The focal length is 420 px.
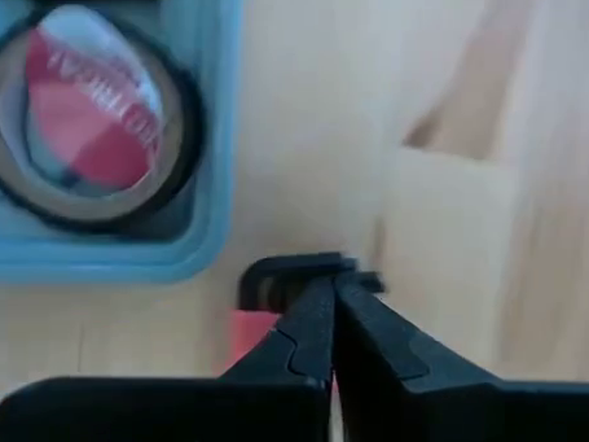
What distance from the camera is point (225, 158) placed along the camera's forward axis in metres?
0.086

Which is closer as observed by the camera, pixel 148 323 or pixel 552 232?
pixel 148 323

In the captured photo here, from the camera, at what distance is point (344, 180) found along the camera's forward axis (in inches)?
4.58

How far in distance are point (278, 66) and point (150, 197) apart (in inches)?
2.10

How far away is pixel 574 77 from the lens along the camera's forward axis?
131 mm

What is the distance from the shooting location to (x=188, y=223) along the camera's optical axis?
8.7cm

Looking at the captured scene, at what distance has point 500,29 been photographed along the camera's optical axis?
12.6cm

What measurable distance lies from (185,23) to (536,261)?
11.9 centimetres

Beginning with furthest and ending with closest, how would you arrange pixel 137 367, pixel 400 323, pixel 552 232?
pixel 552 232
pixel 137 367
pixel 400 323

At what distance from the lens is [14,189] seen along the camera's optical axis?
0.080 meters

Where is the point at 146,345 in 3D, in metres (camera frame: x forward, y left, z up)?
(0.104, 0.037, -0.032)

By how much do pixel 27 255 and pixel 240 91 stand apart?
0.063 meters

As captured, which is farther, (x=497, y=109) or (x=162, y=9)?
(x=497, y=109)

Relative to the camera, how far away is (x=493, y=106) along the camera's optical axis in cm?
12.6

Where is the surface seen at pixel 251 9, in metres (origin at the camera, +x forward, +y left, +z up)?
(0.110, 0.011, 0.055)

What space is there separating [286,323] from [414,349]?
23 mm

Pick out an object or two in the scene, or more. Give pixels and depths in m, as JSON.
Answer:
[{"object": "tape roll", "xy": [84, 118], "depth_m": 0.083}]

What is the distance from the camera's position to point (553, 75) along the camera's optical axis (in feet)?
0.426
